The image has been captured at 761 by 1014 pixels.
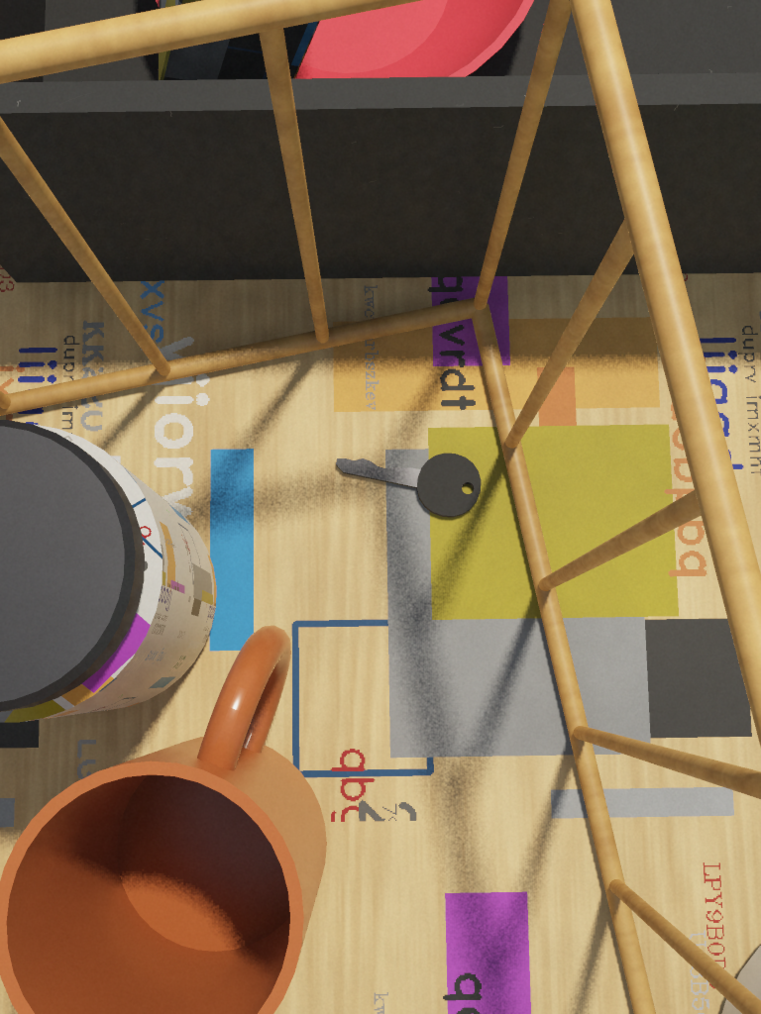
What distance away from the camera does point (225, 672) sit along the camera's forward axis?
37.8 centimetres

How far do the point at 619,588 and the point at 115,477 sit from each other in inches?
7.03

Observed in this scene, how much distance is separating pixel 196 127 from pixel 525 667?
0.647 ft

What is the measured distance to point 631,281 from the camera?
1.302 feet

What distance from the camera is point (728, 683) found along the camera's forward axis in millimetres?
377

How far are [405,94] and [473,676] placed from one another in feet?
0.611

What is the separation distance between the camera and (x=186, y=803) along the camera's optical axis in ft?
1.206

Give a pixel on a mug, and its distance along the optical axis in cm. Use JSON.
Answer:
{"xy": [171, 870], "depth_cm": 36.5}

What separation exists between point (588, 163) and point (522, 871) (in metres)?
0.218

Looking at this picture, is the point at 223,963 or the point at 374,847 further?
the point at 374,847

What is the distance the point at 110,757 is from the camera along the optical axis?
0.374m

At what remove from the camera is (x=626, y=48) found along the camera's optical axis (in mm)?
405

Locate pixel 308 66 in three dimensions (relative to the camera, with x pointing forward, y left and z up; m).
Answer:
(0.399, 0.025, 0.153)

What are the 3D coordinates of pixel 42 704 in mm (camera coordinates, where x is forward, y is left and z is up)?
(274, 81, -47)

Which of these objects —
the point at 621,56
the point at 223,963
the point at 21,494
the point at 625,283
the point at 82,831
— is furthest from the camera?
the point at 625,283

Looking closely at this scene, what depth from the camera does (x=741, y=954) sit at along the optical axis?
365mm

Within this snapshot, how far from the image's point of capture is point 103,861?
34.8cm

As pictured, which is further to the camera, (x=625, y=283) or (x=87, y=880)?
(x=625, y=283)
